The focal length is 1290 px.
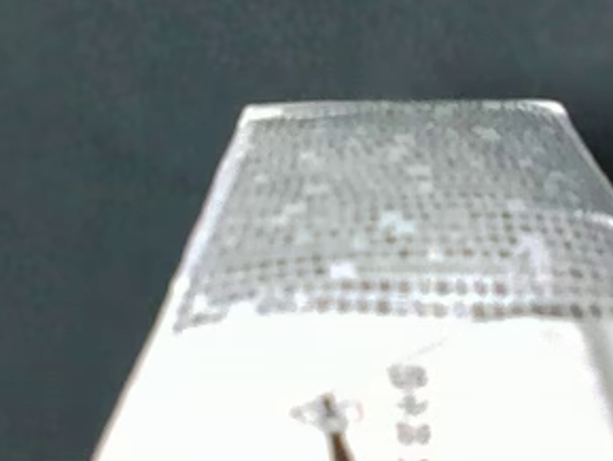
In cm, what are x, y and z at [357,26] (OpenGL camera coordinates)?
(1.0, 3.9, -24.6)

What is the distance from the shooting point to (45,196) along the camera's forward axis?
25.4cm

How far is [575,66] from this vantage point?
0.249 metres

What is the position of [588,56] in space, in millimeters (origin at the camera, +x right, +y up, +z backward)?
(55, 34, -248)

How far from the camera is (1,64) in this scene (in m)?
0.247

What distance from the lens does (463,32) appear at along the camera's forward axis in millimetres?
247

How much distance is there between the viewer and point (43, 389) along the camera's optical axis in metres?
0.265

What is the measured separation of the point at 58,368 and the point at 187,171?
49mm

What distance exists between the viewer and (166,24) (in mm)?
246

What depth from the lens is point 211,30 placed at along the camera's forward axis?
0.807 feet

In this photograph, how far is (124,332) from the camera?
0.262m

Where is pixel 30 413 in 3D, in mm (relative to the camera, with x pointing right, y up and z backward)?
(-56, -37, -266)

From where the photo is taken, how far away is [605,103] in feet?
0.822

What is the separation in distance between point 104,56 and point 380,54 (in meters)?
0.053
